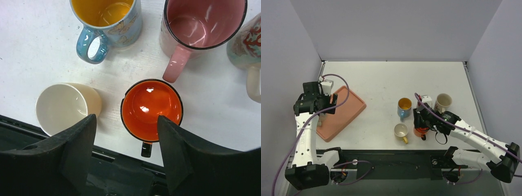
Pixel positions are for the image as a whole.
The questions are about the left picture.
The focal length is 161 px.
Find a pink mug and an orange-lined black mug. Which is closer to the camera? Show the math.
Pink mug: pixel (204, 24), depth ≈ 26.9 cm
Orange-lined black mug: pixel (151, 108), depth ≈ 30.0 cm
Compare the depths: 26.9 < 30.0
Closer: pink mug
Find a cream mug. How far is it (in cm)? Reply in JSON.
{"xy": [65, 108], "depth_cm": 29.0}
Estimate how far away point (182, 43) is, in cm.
17.9
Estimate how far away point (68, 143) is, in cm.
8.1
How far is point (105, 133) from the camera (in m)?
0.324
